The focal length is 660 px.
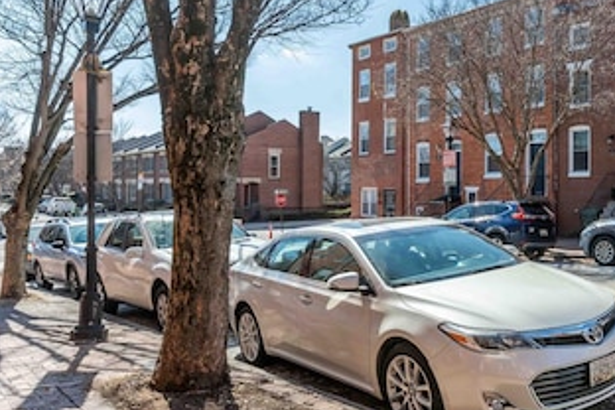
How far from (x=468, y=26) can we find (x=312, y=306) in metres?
17.8

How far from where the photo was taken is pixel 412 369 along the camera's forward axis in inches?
181

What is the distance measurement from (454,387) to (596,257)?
466 inches

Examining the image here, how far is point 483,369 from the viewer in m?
4.04

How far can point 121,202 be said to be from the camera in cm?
6691

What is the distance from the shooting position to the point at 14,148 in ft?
115

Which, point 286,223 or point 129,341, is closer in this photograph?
point 129,341

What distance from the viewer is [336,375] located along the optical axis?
18.0 feet

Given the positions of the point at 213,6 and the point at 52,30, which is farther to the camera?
the point at 52,30

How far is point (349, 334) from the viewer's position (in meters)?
5.23

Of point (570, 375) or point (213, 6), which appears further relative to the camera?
point (213, 6)

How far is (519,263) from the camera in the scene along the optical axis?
5.58m

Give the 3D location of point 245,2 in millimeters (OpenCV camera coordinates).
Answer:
(-463, -1607, 5415)

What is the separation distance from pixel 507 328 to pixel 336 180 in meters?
57.8

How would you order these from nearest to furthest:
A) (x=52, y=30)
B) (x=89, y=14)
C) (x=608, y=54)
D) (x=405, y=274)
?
1. (x=405, y=274)
2. (x=89, y=14)
3. (x=52, y=30)
4. (x=608, y=54)

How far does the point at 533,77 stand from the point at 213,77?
17755 millimetres

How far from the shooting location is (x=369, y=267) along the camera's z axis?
524 centimetres

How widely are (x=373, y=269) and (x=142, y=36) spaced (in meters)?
9.81

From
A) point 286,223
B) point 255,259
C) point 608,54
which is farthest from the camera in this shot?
point 286,223

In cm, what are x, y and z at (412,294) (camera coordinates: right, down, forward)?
(78, 66, 477)

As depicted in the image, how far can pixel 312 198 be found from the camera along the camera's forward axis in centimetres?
5186

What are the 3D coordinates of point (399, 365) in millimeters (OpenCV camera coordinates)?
(677, 1170, 4739)

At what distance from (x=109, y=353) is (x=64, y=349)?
0.60 meters
